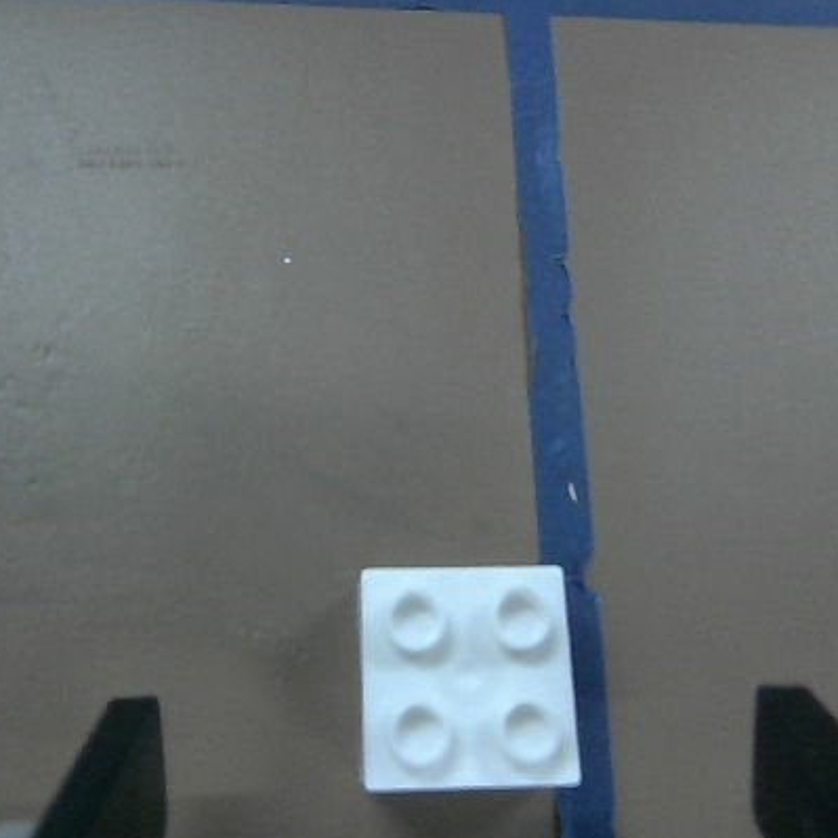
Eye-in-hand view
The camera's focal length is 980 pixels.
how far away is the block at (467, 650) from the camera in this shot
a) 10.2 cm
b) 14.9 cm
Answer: b
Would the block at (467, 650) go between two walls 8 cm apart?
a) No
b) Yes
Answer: b
